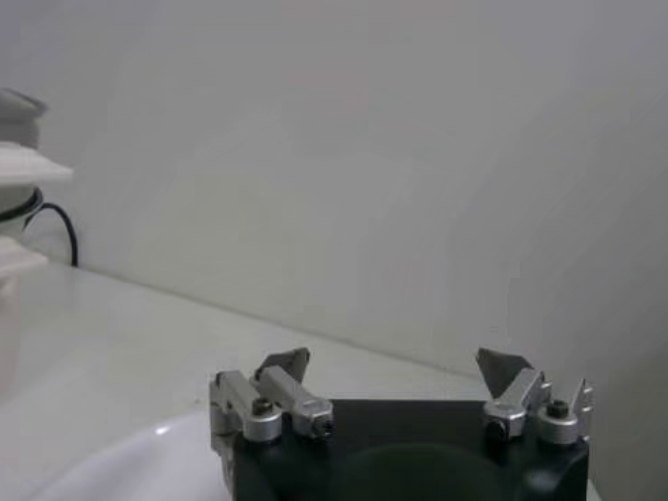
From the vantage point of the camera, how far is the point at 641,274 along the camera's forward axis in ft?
1.57

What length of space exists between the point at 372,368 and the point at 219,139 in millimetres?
337

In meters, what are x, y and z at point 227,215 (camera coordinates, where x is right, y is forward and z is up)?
(-0.133, 0.579, 0.044)

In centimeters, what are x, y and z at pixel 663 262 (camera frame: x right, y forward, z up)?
(37.5, 47.2, -1.3)

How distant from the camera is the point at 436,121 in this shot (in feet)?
1.63

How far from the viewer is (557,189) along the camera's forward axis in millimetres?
481

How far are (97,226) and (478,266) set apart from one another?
0.50 metres

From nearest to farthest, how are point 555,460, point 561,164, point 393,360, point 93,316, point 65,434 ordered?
point 555,460 < point 65,434 < point 561,164 < point 93,316 < point 393,360

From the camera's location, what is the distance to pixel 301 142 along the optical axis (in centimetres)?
54.0

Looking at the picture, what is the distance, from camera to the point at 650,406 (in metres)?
0.51

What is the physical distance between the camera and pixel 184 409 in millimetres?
403

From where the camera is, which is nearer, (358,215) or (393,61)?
(393,61)

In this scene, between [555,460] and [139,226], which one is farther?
[139,226]

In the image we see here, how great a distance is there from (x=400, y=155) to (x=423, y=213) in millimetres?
72

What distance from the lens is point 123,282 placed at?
0.62 m

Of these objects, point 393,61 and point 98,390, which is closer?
point 98,390

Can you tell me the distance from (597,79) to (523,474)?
1.532 feet

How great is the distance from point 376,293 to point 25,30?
0.54 metres

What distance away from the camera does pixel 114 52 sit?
0.57 meters

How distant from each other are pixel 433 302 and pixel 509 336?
0.10m

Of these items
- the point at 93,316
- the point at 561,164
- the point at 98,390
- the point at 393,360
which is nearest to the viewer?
the point at 98,390

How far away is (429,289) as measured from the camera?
540 mm

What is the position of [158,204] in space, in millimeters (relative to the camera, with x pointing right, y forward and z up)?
(-225, 597, 59)
